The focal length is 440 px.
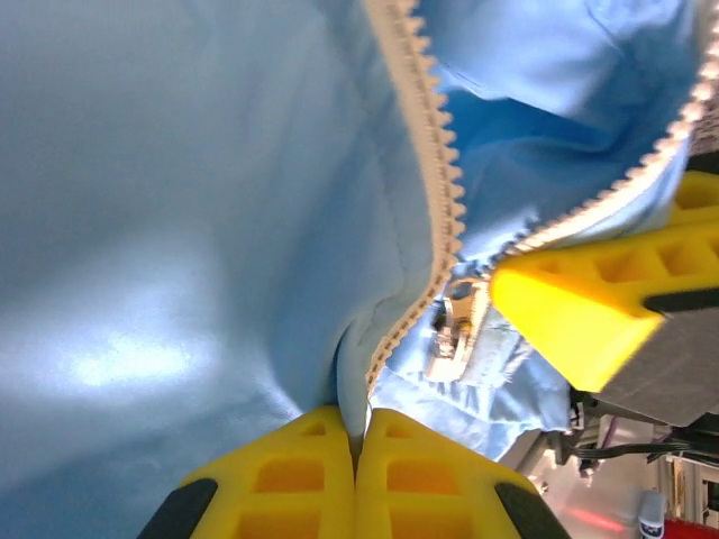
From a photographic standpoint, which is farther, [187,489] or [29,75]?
[29,75]

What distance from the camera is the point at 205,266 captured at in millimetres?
112

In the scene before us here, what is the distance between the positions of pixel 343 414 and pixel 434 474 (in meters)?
0.021

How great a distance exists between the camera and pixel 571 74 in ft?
0.318

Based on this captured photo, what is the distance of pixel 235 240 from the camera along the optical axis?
0.112 metres

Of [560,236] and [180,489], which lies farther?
[560,236]

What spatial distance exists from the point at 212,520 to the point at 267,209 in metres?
0.073

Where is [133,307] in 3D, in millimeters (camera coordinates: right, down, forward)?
(-53, 8, 107)

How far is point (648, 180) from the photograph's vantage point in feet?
0.318

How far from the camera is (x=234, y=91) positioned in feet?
0.325

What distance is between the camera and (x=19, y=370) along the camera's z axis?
0.331 feet

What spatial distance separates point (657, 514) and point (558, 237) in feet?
2.329

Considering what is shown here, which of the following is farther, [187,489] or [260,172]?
[260,172]

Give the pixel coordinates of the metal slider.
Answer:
(455, 326)

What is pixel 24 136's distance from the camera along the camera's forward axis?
89 millimetres

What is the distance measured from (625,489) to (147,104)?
0.675 metres

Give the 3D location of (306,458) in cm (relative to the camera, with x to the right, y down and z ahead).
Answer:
(-0.8, 3.0, 7.2)

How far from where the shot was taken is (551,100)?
0.100 meters
